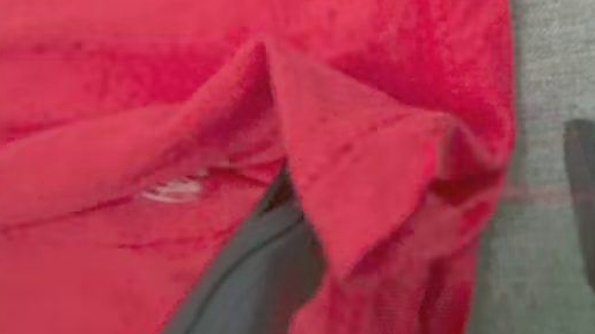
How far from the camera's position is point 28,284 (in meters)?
0.164

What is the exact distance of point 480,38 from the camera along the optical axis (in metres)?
0.101

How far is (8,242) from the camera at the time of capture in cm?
16.5

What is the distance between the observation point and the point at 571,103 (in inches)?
3.83

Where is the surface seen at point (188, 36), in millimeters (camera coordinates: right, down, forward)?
(-23, -28, 127)

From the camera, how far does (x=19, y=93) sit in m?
0.153

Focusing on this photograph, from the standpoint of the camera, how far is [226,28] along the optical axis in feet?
0.402

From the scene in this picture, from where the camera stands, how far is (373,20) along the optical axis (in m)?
0.107

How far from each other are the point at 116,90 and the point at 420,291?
0.082m

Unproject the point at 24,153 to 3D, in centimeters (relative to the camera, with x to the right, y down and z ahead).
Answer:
(-6.1, -0.4, 14.9)

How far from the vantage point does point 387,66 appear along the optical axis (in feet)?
0.354

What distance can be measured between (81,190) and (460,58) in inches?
3.50

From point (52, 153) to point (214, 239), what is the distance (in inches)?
1.70

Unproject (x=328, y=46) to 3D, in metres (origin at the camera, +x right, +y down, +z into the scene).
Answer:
(0.006, -0.024, 0.111)

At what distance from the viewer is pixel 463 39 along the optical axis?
0.102 m

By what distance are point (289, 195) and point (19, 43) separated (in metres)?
0.090
